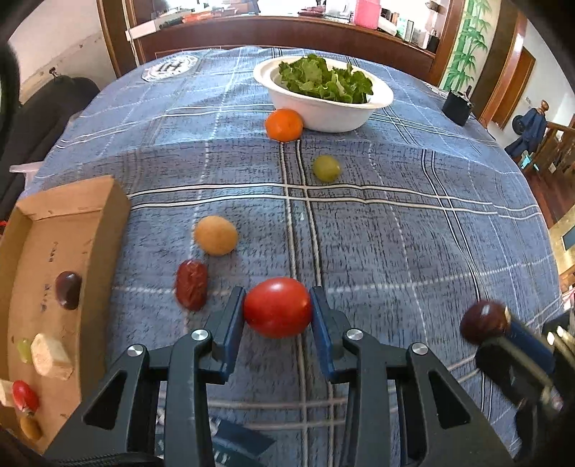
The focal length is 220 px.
If the green grape at [326, 167] is towed to the left on screen, is it being pulled toward the tan round fruit at [216, 235]?
yes

In a camera coordinate system whose z axis points into the scene, would the orange at [284, 124] sit at a lower z than the red date?
no

Suppose the green grape at [326, 167] stays put and the red date gets nudged toward it. Seen from the camera, does the red date slide right or left?
right

Rotate this image 180 degrees: would the green grape at [326, 167] then appear higher than the red date?
no

A robot reported the orange at [284, 124] as the less distant object compared with the red date. Was that report accurate?
no

Counting pixel columns from the left edge, does the red date come before the middle column?
yes

